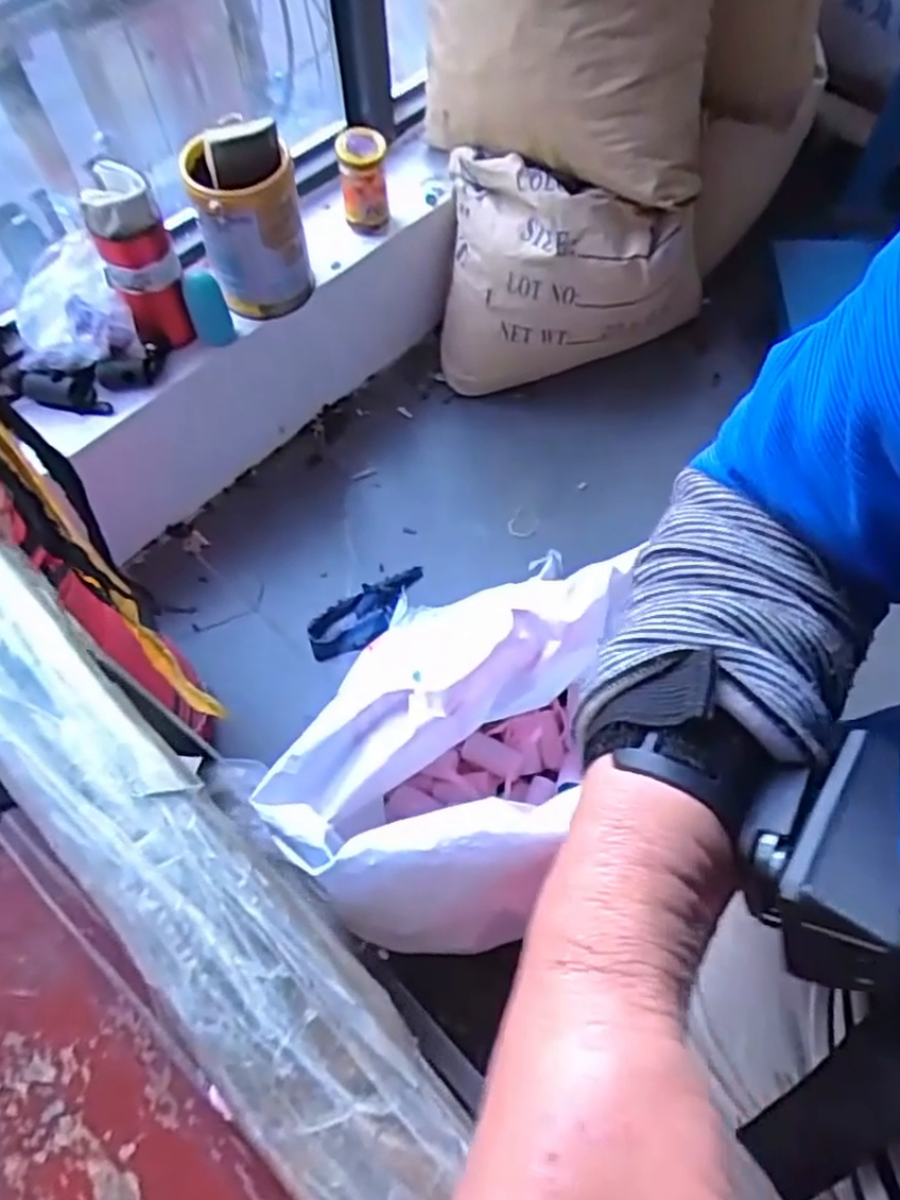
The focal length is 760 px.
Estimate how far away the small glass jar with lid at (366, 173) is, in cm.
105.8
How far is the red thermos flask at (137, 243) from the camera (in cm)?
90.9
